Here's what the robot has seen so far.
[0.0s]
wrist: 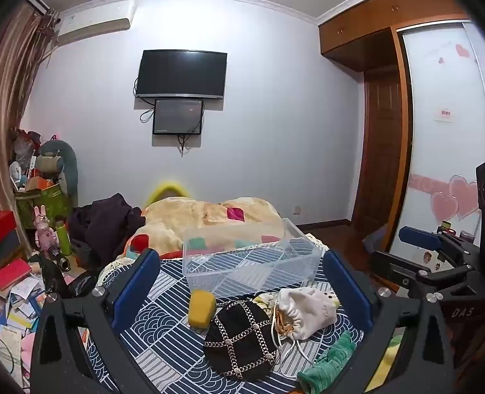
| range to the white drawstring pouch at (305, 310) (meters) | 0.25 |
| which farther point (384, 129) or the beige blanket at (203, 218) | point (384, 129) |
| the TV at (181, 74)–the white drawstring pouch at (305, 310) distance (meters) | 1.63 |
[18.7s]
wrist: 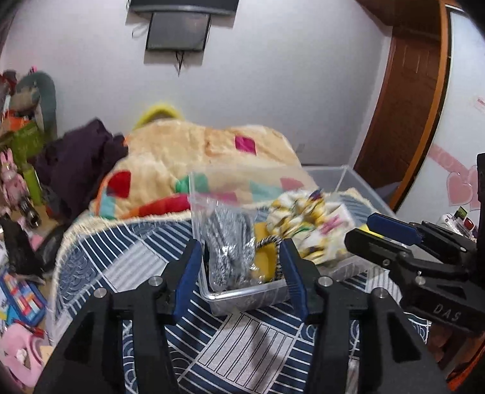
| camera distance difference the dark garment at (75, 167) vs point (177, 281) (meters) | 0.32 |
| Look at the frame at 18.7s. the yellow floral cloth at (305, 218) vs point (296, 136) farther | point (296, 136) |
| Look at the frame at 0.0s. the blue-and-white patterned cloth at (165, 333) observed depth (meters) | 0.24 |
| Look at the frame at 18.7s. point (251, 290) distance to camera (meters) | 0.13 |
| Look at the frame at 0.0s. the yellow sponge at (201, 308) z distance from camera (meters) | 0.26 |
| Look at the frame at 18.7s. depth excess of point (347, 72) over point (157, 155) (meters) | 0.82 |
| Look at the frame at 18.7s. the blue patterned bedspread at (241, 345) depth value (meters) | 0.15 |
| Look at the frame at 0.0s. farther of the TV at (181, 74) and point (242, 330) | TV at (181, 74) |
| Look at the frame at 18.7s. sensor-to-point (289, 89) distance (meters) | 1.39 |
